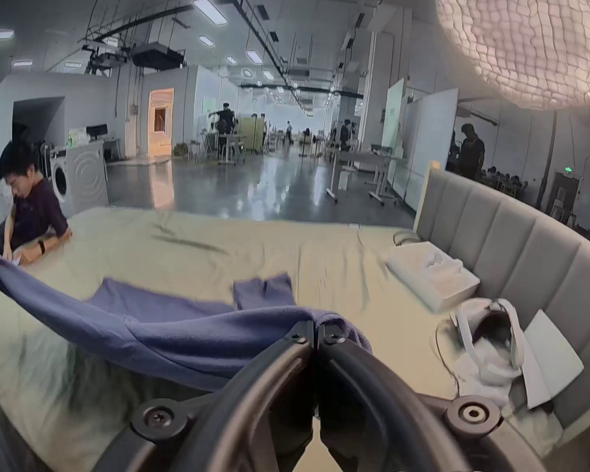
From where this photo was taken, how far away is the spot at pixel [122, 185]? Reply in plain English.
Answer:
The camera is separated from the spot at pixel [122, 185] by 3.35 meters.
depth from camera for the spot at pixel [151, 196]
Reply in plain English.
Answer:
Seen from the camera, the spot at pixel [151, 196] lies at a depth of 2.92 meters.
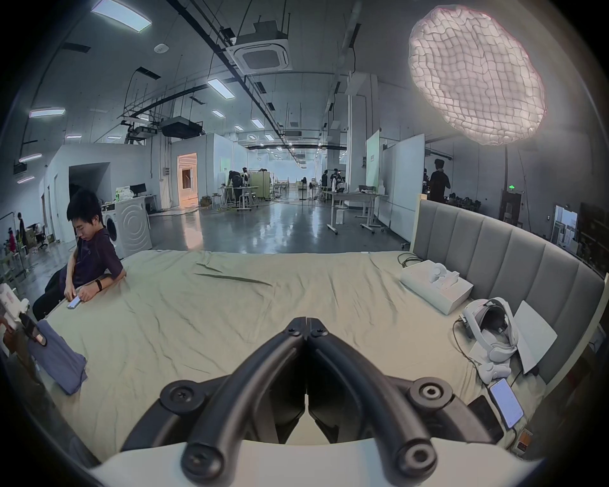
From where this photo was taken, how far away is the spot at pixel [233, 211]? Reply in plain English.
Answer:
The camera is separated from the spot at pixel [233, 211] by 5.25 meters.
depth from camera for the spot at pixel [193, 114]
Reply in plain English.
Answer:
Seen from the camera, the spot at pixel [193, 114] lies at a depth of 4.88 meters.
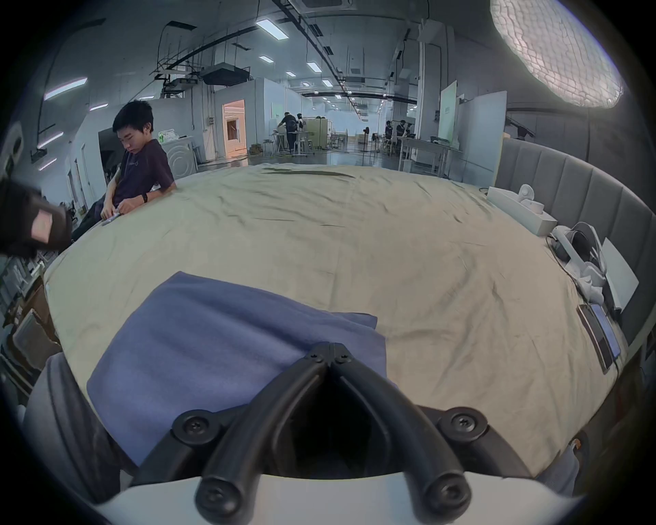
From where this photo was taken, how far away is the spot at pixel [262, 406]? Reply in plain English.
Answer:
The camera is separated from the spot at pixel [262, 406] by 0.05 meters.
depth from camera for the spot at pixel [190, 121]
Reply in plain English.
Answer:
Seen from the camera, the spot at pixel [190, 121] lies at a depth of 4.61 meters.
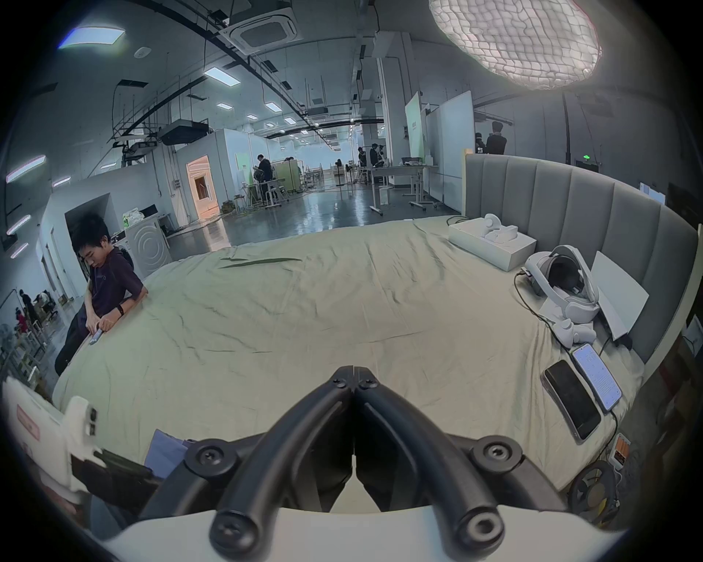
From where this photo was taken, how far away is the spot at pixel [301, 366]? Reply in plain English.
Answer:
The camera is separated from the spot at pixel [301, 366] by 0.35 meters.
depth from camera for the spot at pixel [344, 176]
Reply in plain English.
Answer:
Seen from the camera, the spot at pixel [344, 176] lies at a depth of 6.01 meters.
